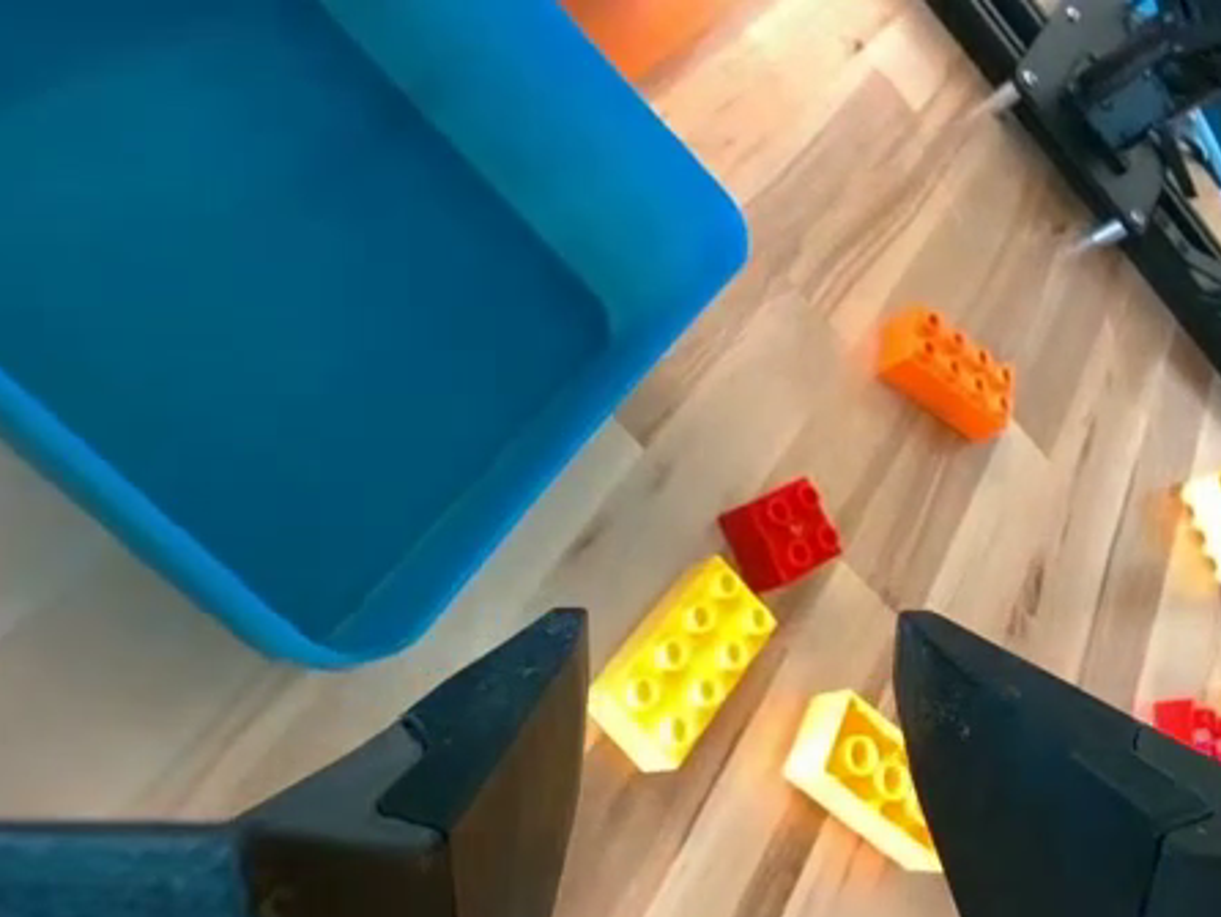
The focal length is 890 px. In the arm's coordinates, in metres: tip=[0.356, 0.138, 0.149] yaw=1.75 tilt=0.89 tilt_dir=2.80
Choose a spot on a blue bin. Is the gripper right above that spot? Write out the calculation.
Blue bin: pixel (291, 247)
Where the gripper would land: (402, 768)
Gap right in the picture ≈ -0.052 m
Gap up in the picture ≈ 0.148 m
Picture right, in the arm's axes = (cos(yaw), sin(yaw)) = (cos(1.75), sin(1.75)) = (-0.178, 0.984)
Picture up, in the arm's axes = (-sin(yaw), cos(yaw)) = (-0.984, -0.178)
Move = gap right × picture right + gap up × picture up = -0.052 × (-0.178, 0.984) + 0.148 × (-0.984, -0.178) = (-0.136, -0.078) m
New position = tip + move = (0.356, 0.138) + (-0.136, -0.078) = (0.220, 0.060) m
Length of the move = √((-0.136)² + (-0.078)²) = 0.157 m
Lined up (within 0.02 m)? 0.157 ≥ 0.02, so no
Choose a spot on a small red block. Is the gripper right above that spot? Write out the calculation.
Small red block: pixel (784, 537)
Where the gripper would land: (402, 768)
Gap right in the picture ≈ 0.120 m
Gap up in the picture ≈ 0.083 m
Picture right, in the arm's axes = (cos(yaw), sin(yaw)) = (cos(1.75), sin(1.75)) = (-0.178, 0.984)
Picture up, in the arm's axes = (-sin(yaw), cos(yaw)) = (-0.984, -0.178)
Move = gap right × picture right + gap up × picture up = 0.120 × (-0.178, 0.984) + 0.083 × (-0.984, -0.178) = (-0.103, 0.103) m
New position = tip + move = (0.356, 0.138) + (-0.103, 0.103) = (0.253, 0.241) m
Length of the move = √((-0.103)² + 0.103²) = 0.146 m
Lined up (within 0.02 m)? 0.146 ≥ 0.02, so no
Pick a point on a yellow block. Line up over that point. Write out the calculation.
Yellow block: pixel (850, 754)
Where the gripper would land: (402, 768)
Gap right in the picture ≈ 0.143 m
Gap up in the picture ≈ 0.011 m
Picture right, in the arm's axes = (cos(yaw), sin(yaw)) = (cos(1.75), sin(1.75)) = (-0.178, 0.984)
Picture up, in the arm's axes = (-sin(yaw), cos(yaw)) = (-0.984, -0.178)
Move = gap right × picture right + gap up × picture up = 0.143 × (-0.178, 0.984) + 0.011 × (-0.984, -0.178) = (-0.036, 0.139) m
New position = tip + move = (0.356, 0.138) + (-0.036, 0.139) = (0.320, 0.277) m
Length of the move = √((-0.036)² + 0.139²) = 0.144 m
Lined up before the move (within 0.02 m)? 0.144 ≥ 0.02, so no
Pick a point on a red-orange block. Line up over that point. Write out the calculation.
Red-orange block: pixel (948, 373)
Where the gripper would land: (402, 768)
Gap right in the picture ≈ 0.209 m
Gap up in the picture ≈ 0.173 m
Picture right, in the arm's axes = (cos(yaw), sin(yaw)) = (cos(1.75), sin(1.75)) = (-0.178, 0.984)
Picture up, in the arm's axes = (-sin(yaw), cos(yaw)) = (-0.984, -0.178)
Move = gap right × picture right + gap up × picture up = 0.209 × (-0.178, 0.984) + 0.173 × (-0.984, -0.178) = (-0.207, 0.175) m
New position = tip + move = (0.356, 0.138) + (-0.207, 0.175) = (0.149, 0.313) m
Length of the move = √((-0.207)² + 0.175²) = 0.271 m
Lined up before the move (within 0.02 m)? 0.271 ≥ 0.02, so no
